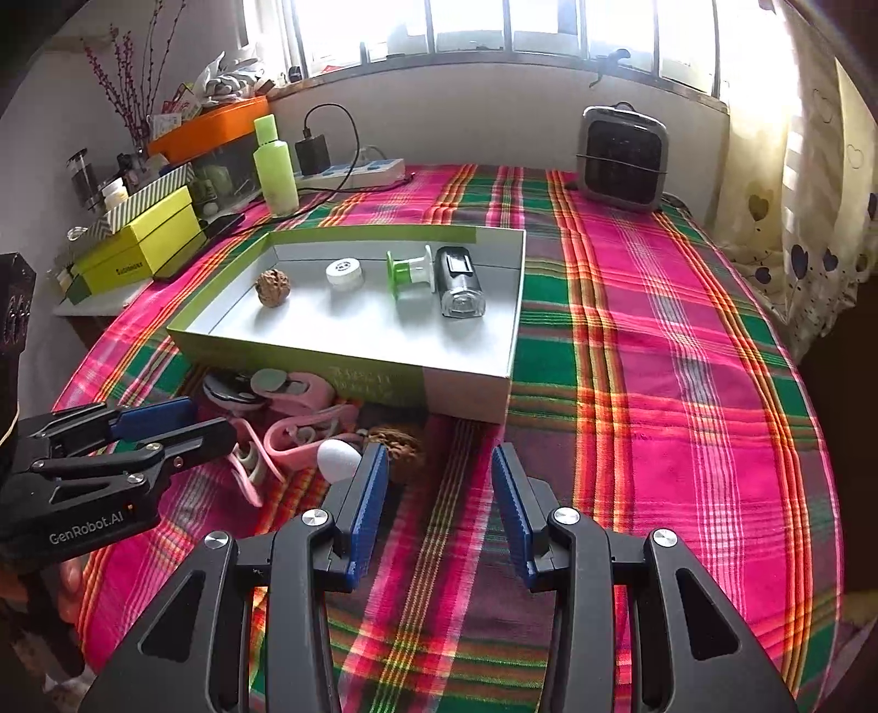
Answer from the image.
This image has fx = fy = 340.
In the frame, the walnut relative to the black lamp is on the left.
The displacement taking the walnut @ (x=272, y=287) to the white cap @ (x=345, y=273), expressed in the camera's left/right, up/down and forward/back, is 2.3 in right, 0.3 in up and 0.1 in forward.
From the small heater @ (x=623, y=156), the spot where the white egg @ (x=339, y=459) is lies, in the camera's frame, 10.4 in left, 11.5 in down and 6.5 in back.
